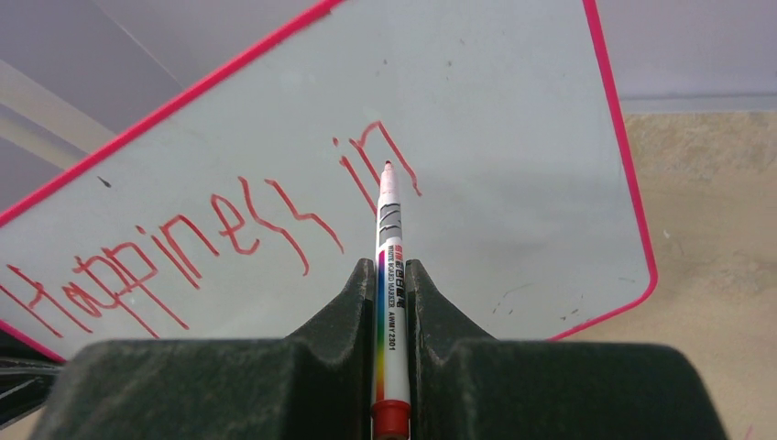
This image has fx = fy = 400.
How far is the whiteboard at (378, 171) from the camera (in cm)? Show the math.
Actual size ≈ 34.8 cm
Opposite edges: (46, 186), (630, 160)
Size in the image = √((630 − 46)² + (186 − 160)²) = 585 px
Distance from the camera = focal length × actual size / size in the image = 400 × 34.8 / 585 = 23.8 cm
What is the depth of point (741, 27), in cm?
35.5
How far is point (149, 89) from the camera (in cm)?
75.8
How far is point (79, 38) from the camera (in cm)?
65.7
